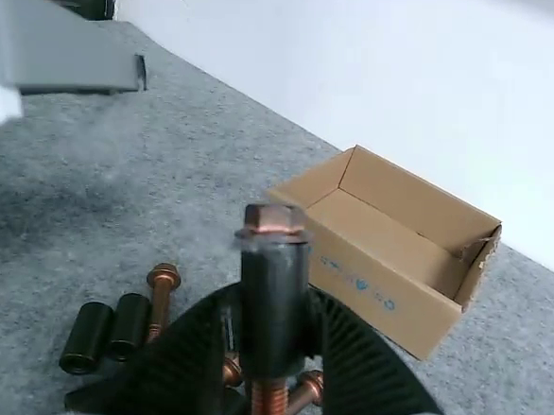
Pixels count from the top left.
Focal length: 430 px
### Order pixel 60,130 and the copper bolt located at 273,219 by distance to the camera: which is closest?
The copper bolt located at 273,219

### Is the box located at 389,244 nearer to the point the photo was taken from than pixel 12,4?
No

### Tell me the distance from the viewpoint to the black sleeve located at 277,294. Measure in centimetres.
11.6 centimetres

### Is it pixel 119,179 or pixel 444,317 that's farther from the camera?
Pixel 119,179

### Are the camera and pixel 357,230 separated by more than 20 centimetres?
Yes

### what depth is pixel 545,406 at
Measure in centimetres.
27.3 centimetres

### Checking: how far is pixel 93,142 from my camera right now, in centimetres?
39.6 centimetres

